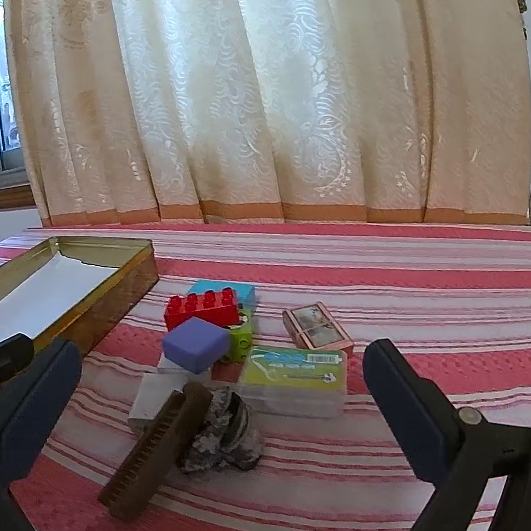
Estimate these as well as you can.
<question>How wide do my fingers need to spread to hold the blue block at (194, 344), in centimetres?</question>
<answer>About 4.3 centimetres</answer>
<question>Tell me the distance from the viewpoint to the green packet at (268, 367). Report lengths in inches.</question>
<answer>About 9.2 inches</answer>
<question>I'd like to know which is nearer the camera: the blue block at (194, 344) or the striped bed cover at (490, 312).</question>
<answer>The blue block</answer>
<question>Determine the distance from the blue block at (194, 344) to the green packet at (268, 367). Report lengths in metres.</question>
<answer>About 0.056 metres</answer>
